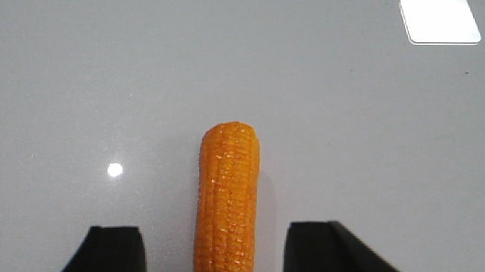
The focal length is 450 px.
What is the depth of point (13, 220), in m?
0.34
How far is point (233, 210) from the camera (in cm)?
28.7
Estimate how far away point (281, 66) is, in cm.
41.4
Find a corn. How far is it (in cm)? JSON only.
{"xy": [230, 147], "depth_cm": 31.1}
